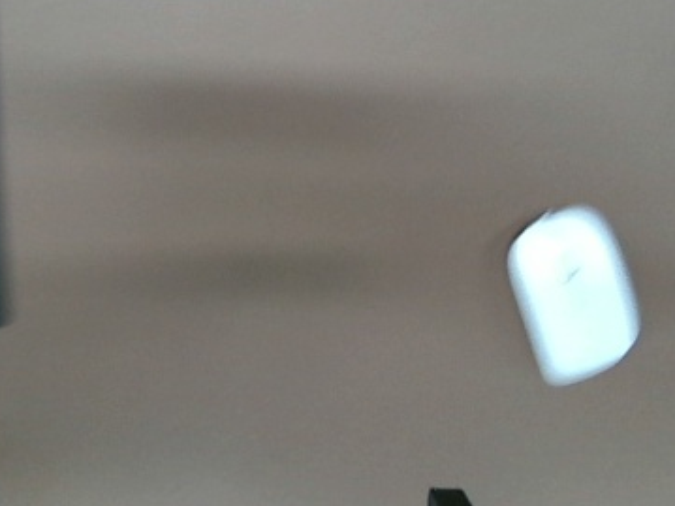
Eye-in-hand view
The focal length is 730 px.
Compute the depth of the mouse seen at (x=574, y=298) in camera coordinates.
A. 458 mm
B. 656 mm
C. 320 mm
A
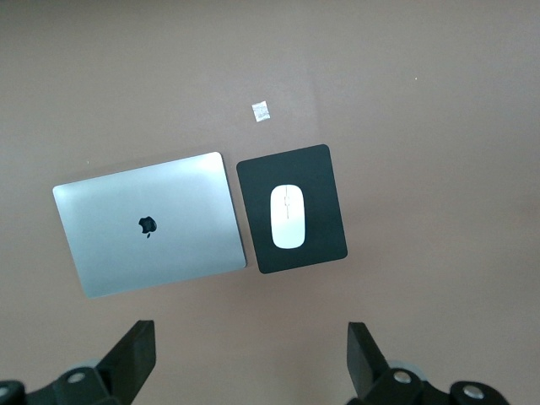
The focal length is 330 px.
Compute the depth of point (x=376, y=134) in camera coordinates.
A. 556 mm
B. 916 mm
A
